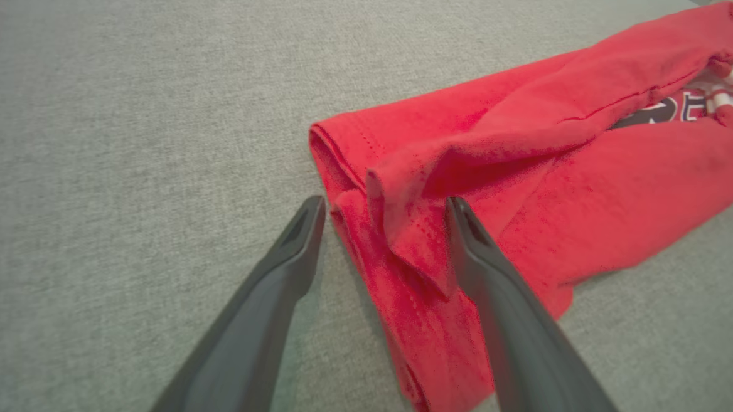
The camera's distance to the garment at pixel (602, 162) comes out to 145 mm.
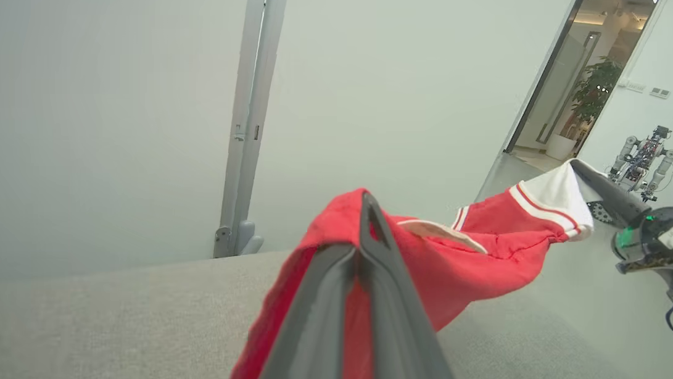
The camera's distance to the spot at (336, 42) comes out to 635 mm.
